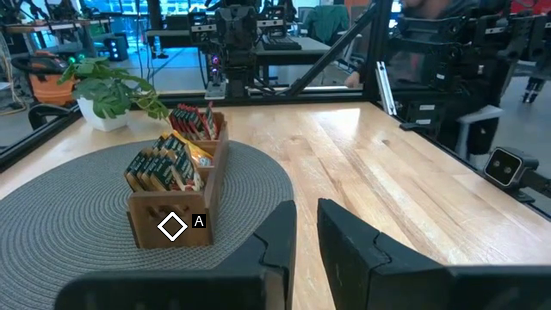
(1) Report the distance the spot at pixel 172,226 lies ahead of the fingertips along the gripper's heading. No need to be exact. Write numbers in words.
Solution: Fourteen centimetres.
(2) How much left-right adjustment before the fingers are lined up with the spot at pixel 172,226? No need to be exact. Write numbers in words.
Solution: Twelve centimetres to the left.
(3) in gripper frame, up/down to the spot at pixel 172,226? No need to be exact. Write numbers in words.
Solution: Ten centimetres down.
